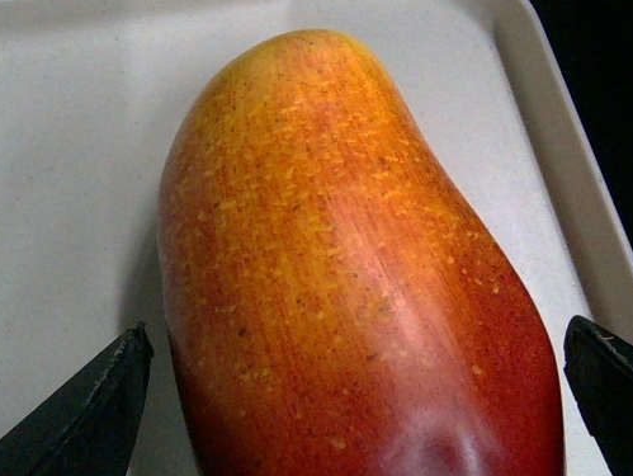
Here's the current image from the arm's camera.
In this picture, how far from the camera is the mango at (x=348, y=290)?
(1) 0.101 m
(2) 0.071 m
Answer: (2)
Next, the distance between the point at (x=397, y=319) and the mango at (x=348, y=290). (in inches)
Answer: 0.3 in
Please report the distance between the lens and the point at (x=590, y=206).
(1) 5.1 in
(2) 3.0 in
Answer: (1)
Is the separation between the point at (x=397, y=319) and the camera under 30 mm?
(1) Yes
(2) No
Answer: (2)
